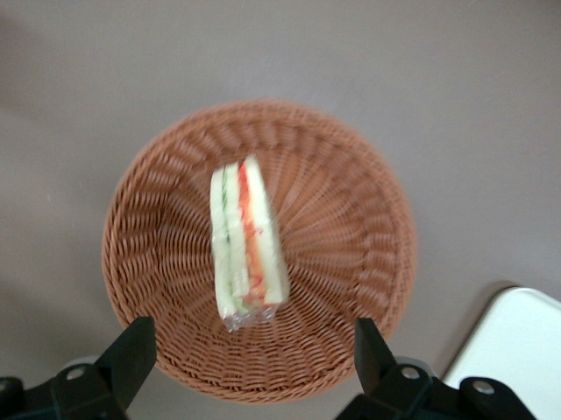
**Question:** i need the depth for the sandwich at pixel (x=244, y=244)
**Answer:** 26.4 cm

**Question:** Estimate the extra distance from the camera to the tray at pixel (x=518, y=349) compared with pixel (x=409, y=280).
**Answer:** 7.0 cm

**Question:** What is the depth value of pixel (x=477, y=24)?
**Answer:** 34.7 cm

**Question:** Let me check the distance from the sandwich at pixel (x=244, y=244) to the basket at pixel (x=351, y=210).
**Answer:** 14.1 cm

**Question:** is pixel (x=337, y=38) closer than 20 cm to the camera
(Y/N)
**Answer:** N

